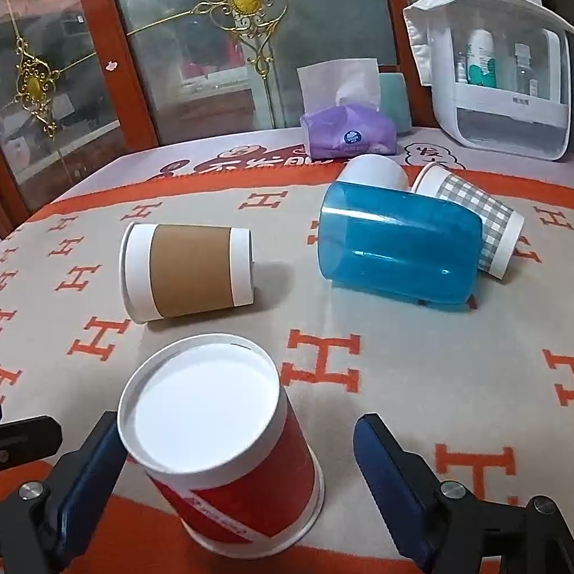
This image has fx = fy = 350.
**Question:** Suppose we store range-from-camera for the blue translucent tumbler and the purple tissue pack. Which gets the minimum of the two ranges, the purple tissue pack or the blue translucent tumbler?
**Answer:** The blue translucent tumbler

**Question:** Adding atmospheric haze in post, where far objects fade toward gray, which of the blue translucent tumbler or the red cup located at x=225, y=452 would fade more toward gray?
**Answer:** The blue translucent tumbler

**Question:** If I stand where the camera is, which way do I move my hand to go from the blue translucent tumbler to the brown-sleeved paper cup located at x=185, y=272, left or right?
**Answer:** Left

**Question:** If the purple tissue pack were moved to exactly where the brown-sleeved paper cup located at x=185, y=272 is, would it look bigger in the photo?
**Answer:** Yes

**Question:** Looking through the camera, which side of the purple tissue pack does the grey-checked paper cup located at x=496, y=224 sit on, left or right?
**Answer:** Right

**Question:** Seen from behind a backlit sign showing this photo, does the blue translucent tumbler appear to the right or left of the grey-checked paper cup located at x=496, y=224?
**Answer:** Right

